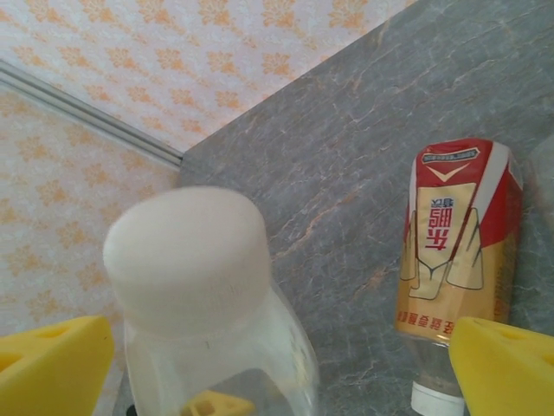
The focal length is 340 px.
The approach depth from the fingertips to the cap @ [429, 402] is about 6 cm.
In the gripper frame, the vertical correction needed to align with the cap @ [429, 402] is 13 cm down.
The lateral shift required before the jaws line up with the cap @ [429, 402] is 9 cm to the right.
